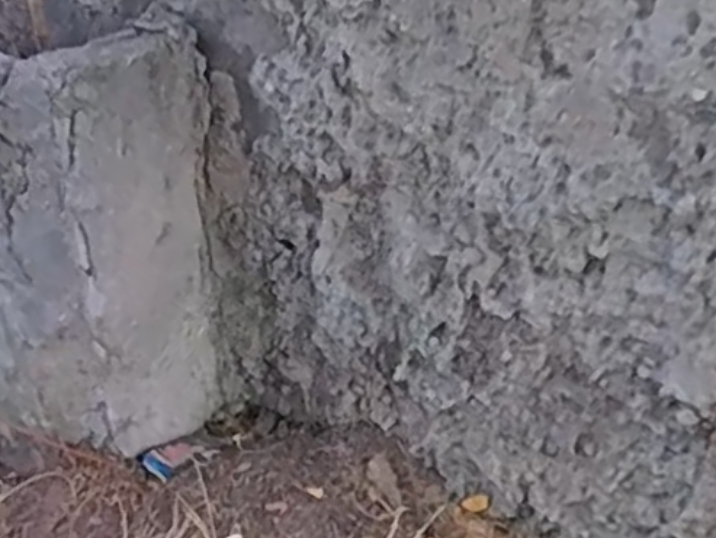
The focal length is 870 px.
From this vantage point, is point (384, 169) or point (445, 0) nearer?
point (445, 0)

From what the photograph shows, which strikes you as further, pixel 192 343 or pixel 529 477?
pixel 192 343

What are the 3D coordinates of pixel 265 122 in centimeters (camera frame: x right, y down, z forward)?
(-11.0, -16.9, 102.1)

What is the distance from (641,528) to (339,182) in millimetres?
507

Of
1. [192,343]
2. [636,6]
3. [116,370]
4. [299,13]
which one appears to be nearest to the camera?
[636,6]

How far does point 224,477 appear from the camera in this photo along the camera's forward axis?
1.094 meters

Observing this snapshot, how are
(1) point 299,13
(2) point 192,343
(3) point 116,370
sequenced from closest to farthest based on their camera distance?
(1) point 299,13, (3) point 116,370, (2) point 192,343

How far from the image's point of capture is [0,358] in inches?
41.72

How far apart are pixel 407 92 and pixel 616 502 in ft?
1.651

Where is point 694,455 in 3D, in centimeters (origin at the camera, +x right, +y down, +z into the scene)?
(33.7, 19.0, 91.7)

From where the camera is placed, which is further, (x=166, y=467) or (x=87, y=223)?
(x=166, y=467)

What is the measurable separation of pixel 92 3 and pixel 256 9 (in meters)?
0.262

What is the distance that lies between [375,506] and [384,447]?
0.274 ft

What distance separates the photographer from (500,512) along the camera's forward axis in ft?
3.519

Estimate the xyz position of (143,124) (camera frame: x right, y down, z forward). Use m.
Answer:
(-0.243, -0.163, 0.974)

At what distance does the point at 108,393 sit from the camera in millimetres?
1050

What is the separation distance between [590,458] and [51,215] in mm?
650

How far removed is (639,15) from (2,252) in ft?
2.261

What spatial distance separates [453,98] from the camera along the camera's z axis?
2.904ft

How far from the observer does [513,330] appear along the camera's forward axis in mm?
974

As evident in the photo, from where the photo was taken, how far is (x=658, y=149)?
808 millimetres

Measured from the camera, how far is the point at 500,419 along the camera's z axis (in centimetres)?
102.8

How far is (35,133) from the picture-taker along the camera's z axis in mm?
897
